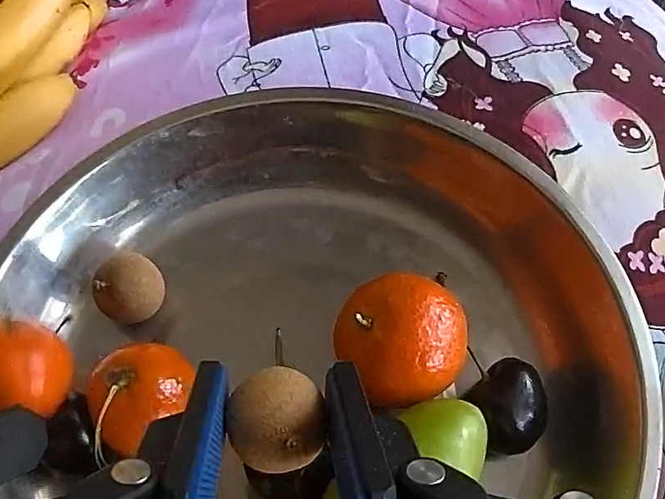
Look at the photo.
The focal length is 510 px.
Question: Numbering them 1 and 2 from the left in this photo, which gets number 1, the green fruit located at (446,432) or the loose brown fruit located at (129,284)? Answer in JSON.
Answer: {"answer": "the loose brown fruit"}

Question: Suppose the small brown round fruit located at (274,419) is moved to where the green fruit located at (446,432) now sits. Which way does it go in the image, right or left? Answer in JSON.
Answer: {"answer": "right"}

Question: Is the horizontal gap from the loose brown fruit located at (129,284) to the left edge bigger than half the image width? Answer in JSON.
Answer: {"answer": "no"}

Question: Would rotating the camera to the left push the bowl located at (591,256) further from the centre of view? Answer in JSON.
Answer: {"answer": "yes"}

